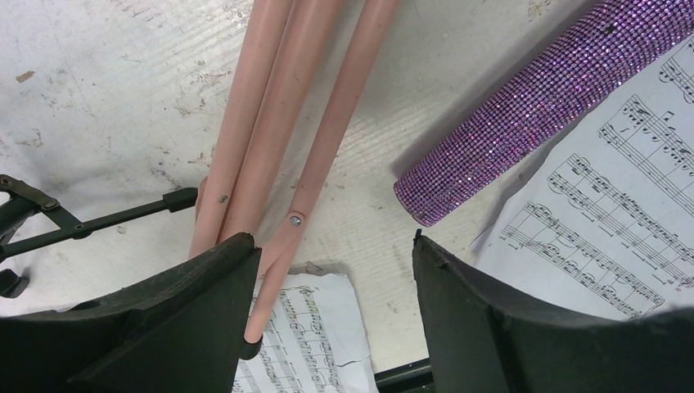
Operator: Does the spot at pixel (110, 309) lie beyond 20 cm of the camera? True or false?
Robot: false
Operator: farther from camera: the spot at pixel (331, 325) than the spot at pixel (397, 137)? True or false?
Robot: true
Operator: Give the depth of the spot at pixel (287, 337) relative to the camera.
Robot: Somewhere near 31.6 cm.
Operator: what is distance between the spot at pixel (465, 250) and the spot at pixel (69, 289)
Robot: Just about 32.0 cm.
